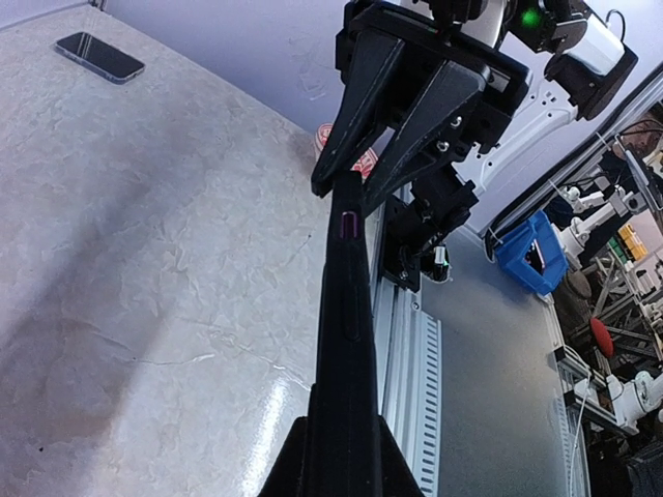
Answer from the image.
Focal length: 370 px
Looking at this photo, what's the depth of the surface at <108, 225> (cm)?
30.4

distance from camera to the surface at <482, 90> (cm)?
14.0

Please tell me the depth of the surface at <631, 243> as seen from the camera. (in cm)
294.1

